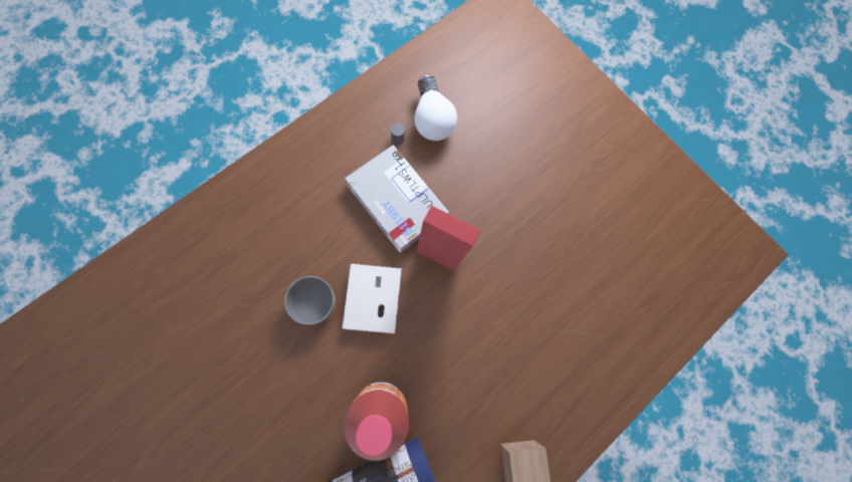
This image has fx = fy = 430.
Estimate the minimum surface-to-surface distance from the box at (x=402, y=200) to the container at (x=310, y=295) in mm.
96
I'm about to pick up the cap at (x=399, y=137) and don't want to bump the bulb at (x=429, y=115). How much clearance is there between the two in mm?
16
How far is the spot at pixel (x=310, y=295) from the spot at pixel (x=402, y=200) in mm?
167
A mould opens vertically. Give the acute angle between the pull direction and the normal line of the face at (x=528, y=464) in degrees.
0
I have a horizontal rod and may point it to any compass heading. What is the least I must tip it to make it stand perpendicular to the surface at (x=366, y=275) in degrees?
90
